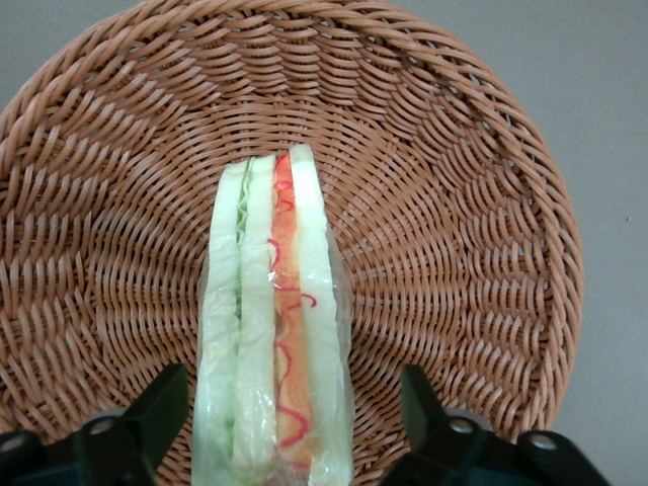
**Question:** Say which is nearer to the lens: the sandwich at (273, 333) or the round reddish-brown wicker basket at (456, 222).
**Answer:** The sandwich.

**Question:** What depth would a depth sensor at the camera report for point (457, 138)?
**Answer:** 7.7 inches.

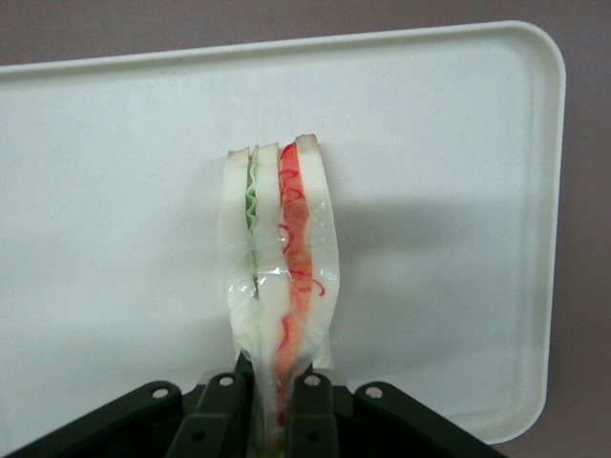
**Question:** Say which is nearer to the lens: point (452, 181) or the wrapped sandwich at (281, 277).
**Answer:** The wrapped sandwich at (281, 277).

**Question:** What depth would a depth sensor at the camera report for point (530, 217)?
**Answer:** 9.0 inches.

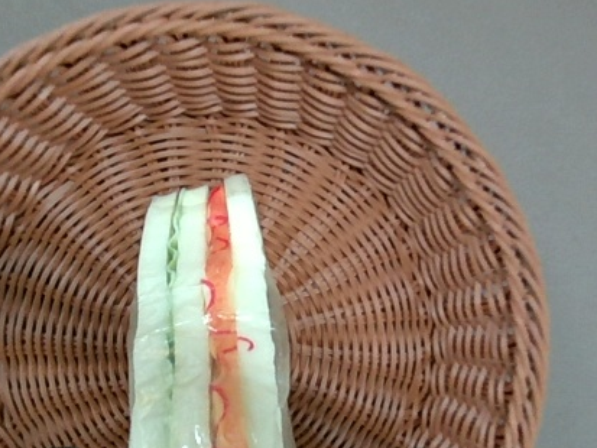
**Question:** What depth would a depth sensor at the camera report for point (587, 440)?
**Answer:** 11.7 inches.

